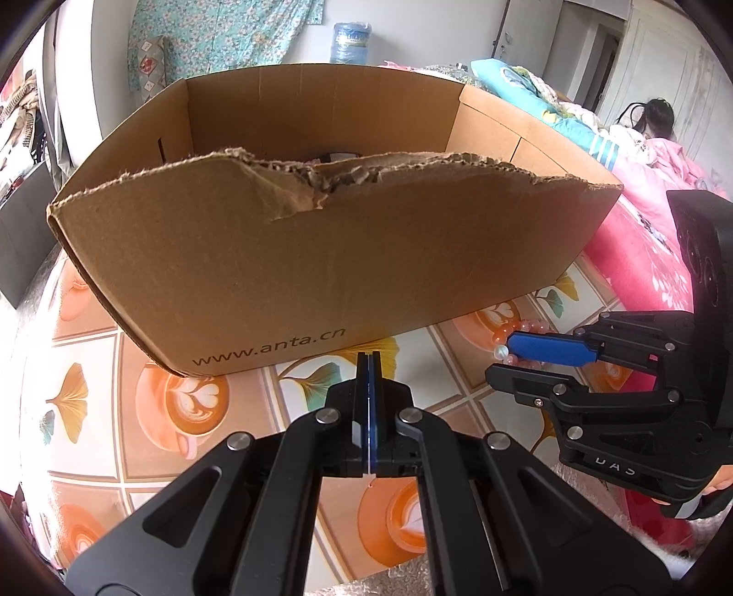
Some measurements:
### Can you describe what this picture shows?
An open cardboard box with a torn edge sits on a patterned table covering, with a string of pink beads and a second black gripper on the right, and a bed with pink and blue bedding behind.

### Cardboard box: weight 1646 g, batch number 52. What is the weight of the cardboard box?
The cardboard box weighs 1646 g.

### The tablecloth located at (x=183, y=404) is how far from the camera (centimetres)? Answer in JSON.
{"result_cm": 11.4}

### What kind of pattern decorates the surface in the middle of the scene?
Tiles with coffee cups and leaves

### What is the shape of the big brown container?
Rectangular, with an open top

